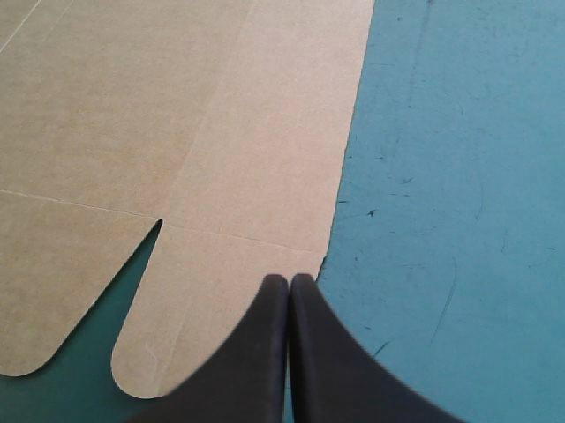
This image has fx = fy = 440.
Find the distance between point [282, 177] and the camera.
11.0 inches from the camera.
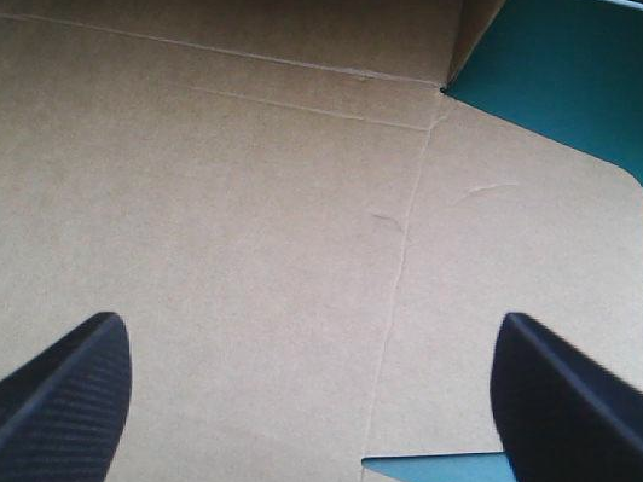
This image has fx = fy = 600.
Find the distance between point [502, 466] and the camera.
8.8 inches from the camera.
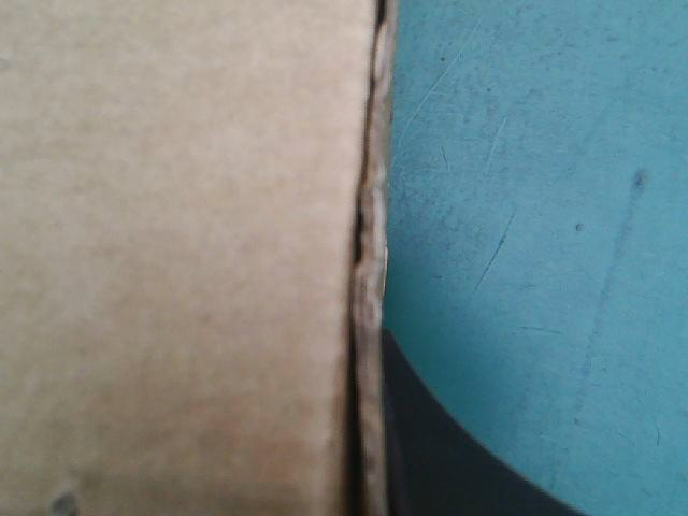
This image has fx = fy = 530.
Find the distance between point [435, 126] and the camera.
11.1 inches from the camera.
